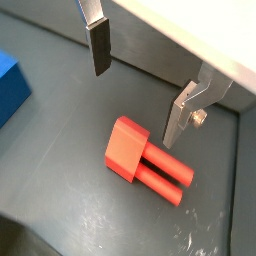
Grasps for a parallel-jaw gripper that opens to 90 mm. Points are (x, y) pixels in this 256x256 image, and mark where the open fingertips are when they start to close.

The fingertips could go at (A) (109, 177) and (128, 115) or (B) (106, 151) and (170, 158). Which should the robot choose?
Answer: A

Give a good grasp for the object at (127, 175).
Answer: [[121, 193], [154, 124]]

